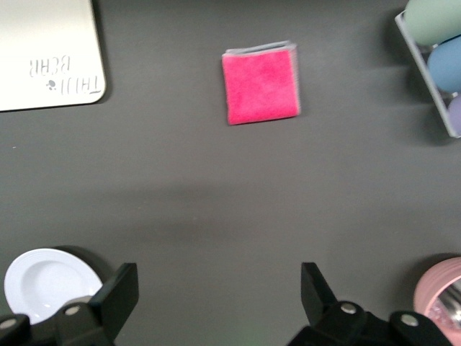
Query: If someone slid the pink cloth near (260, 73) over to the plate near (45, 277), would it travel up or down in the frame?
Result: down
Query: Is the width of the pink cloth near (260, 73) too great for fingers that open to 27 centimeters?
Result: No.
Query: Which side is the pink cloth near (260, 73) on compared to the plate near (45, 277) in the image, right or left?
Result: right
